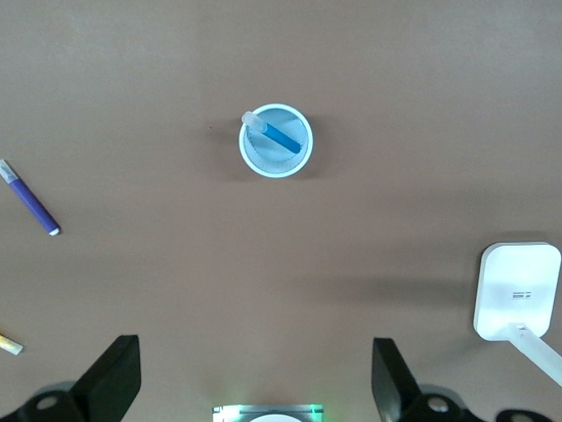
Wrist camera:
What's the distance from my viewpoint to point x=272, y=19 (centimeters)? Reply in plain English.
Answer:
The camera sees point x=272, y=19 at a depth of 53.2 centimeters.
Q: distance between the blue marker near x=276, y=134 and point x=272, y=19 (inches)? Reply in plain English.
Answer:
The 3D distance between the blue marker near x=276, y=134 and point x=272, y=19 comes to 6.4 inches.
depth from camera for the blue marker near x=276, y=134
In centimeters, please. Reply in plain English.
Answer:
The distance from the camera to the blue marker near x=276, y=134 is 51.4 centimeters.
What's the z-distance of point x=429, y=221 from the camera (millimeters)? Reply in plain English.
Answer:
Seen from the camera, point x=429, y=221 lies at a depth of 611 millimeters.
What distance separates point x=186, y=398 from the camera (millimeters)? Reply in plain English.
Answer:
The range from the camera to point x=186, y=398 is 706 millimeters.
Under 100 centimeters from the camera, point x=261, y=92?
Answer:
yep
